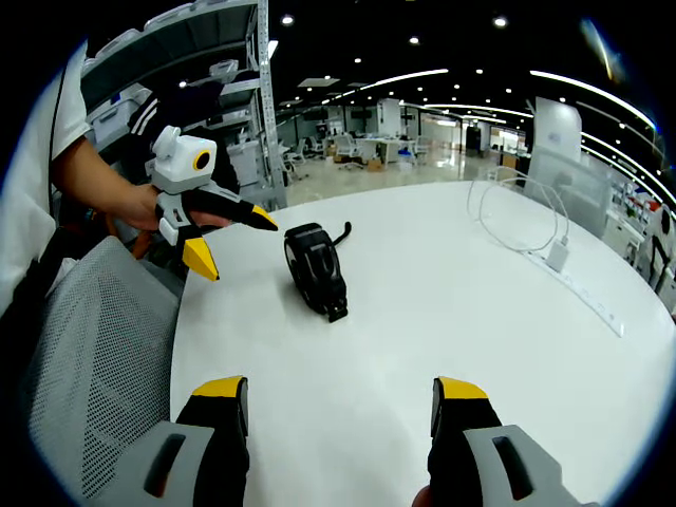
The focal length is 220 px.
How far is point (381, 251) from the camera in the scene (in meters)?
0.34

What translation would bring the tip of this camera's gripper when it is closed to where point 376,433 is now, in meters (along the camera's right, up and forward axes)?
(0.023, -0.065, 0.011)

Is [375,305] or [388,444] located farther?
[375,305]

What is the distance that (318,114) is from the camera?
15.848 ft

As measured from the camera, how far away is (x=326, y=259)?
231 millimetres

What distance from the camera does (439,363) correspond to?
182 mm

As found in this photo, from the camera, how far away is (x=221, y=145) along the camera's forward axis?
85.4cm

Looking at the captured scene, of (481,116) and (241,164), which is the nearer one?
(241,164)

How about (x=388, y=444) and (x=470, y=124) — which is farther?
(x=470, y=124)

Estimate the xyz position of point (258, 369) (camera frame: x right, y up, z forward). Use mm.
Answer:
(-80, -97, 191)

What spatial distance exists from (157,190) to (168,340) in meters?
0.20

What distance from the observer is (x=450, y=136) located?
453.9 centimetres

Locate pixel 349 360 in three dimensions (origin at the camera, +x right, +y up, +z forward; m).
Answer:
(0.007, -0.086, 0.196)

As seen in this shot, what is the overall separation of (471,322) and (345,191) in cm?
302.9

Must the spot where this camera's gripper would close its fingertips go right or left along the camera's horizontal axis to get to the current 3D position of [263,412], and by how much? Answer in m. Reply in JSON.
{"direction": "left", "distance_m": 0.070}

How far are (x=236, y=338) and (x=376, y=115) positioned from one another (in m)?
6.34

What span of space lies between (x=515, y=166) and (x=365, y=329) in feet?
19.59

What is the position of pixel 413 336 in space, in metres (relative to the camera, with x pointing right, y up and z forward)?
(0.073, -0.069, 0.212)

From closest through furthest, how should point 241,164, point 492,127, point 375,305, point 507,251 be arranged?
point 375,305, point 507,251, point 241,164, point 492,127

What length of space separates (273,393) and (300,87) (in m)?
6.17

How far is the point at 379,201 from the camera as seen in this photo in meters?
0.54

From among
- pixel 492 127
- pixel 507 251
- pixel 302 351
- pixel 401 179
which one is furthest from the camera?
pixel 492 127

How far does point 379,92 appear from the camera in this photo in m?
4.46

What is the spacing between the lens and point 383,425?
0.14 meters

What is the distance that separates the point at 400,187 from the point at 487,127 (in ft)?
20.37

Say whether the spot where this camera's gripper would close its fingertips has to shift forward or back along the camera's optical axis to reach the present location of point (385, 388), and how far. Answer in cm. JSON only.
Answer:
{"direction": "forward", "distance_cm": 4.4}

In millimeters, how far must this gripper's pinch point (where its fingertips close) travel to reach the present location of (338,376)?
67
